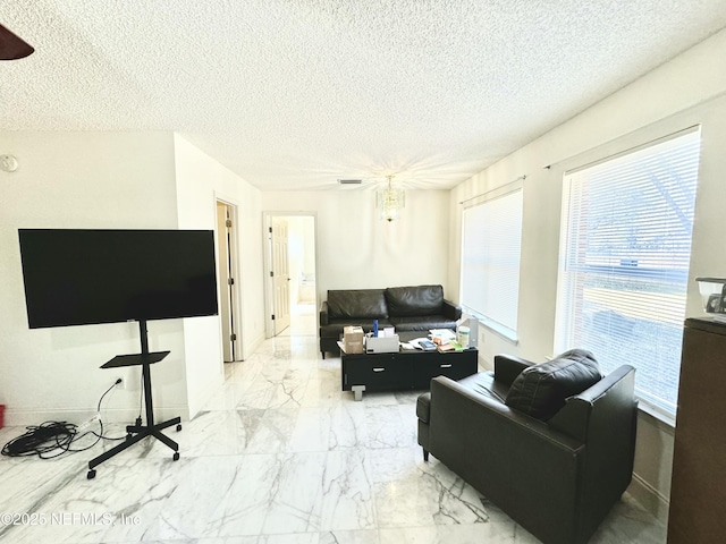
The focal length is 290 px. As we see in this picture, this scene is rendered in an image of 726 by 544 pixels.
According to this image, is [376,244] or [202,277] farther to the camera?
[376,244]

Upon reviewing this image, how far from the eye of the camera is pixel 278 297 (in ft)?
16.5

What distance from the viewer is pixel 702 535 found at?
993 mm

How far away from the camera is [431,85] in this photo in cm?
172

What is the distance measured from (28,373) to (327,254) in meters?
3.44

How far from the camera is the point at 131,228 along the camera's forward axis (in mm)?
2344

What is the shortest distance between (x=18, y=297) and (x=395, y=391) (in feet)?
11.0

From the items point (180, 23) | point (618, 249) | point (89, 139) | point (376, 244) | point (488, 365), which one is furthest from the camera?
point (376, 244)

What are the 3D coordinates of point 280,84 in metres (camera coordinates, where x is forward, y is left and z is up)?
(1.69, 0.48, 1.11)

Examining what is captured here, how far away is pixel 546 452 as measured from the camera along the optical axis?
50.3 inches

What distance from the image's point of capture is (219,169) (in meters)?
3.14

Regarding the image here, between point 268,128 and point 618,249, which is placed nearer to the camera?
point 618,249

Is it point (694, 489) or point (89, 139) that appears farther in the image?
point (89, 139)

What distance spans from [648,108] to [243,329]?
165 inches

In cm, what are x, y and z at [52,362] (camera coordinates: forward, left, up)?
(238, 257, -75)

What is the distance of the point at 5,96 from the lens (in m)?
1.78

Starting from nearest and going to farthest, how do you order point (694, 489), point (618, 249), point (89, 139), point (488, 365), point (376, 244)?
point (694, 489), point (618, 249), point (89, 139), point (488, 365), point (376, 244)

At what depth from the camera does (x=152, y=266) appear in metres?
2.01

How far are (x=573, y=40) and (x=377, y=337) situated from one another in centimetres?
237

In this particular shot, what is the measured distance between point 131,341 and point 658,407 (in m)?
3.65

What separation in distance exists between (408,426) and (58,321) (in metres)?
2.60

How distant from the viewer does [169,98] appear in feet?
5.96

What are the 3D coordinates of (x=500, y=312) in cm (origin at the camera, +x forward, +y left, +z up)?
(331, -159, -46)
